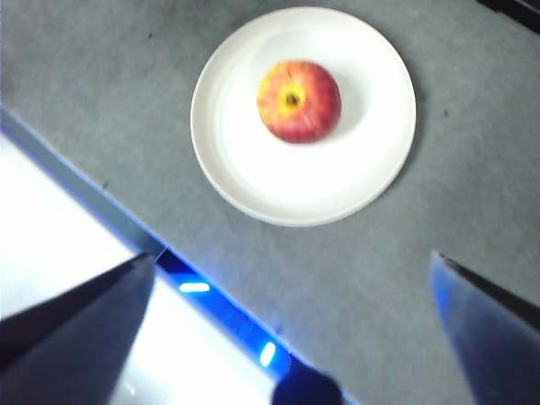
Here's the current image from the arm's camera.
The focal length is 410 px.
How far away along the pointing direction is the apple at [299, 100] from the gripper fingertips? Tell me briefly. Around 22 centimetres forward.
need to line the fingers up with the plate at [282, 183], which way, left or right? Answer in a sentence. I'd say left.
how far ahead along the gripper direction is the plate at [282, 183]
Tell me briefly. Around 24 centimetres to go.
